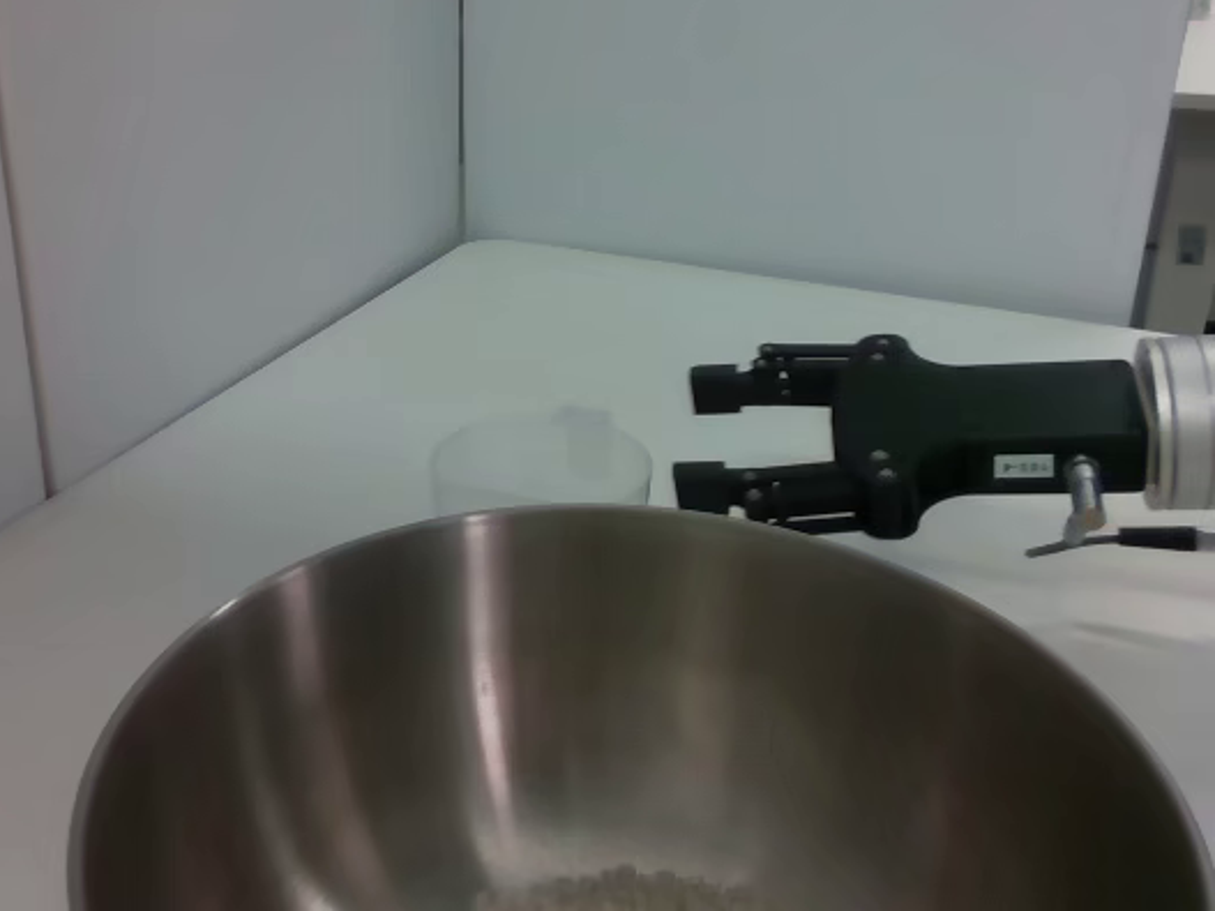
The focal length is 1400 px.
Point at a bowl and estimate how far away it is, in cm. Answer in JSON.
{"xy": [639, 729], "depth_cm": 38.6}
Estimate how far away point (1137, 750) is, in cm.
30.0
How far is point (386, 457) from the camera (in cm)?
61.0
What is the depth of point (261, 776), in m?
0.34
